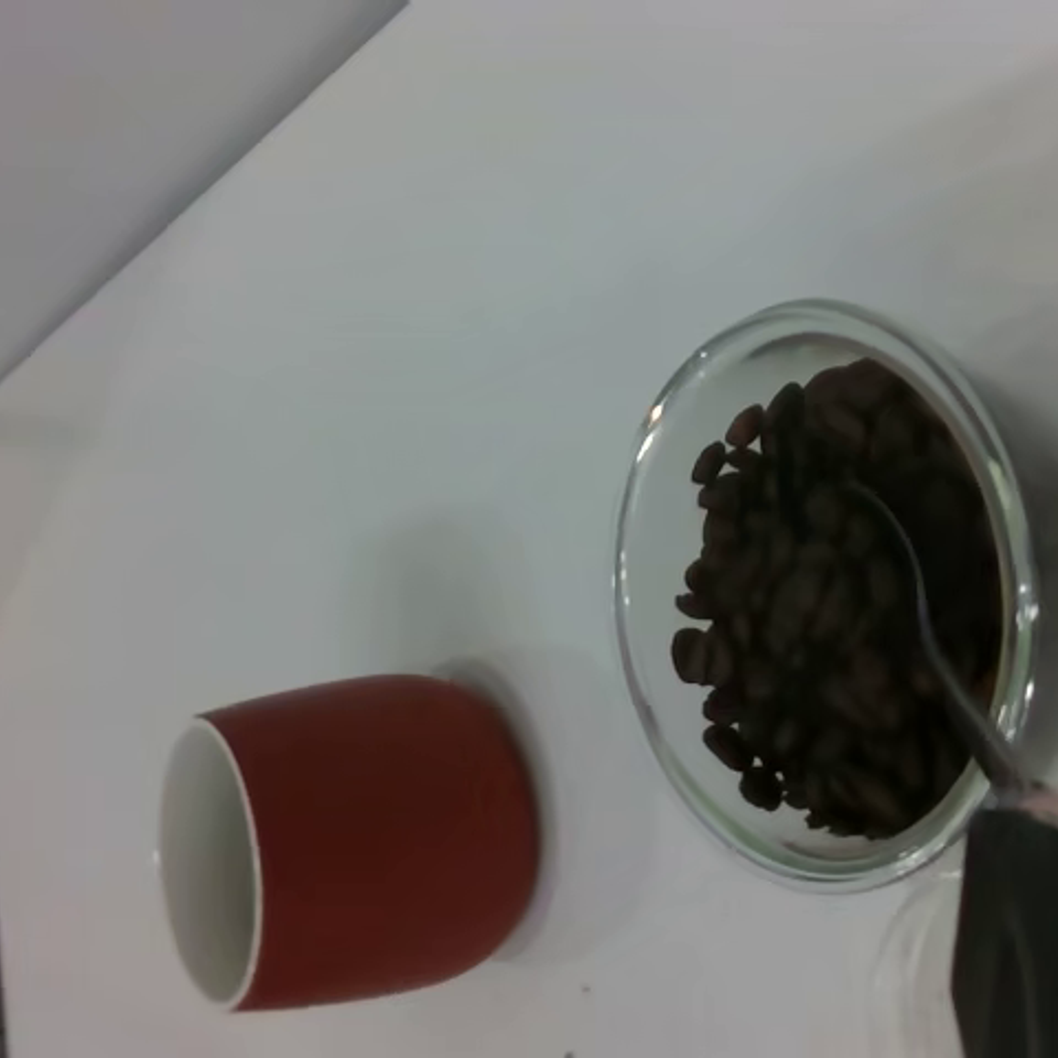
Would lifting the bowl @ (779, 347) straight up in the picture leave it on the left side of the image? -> no
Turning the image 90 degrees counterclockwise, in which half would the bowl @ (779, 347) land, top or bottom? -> top
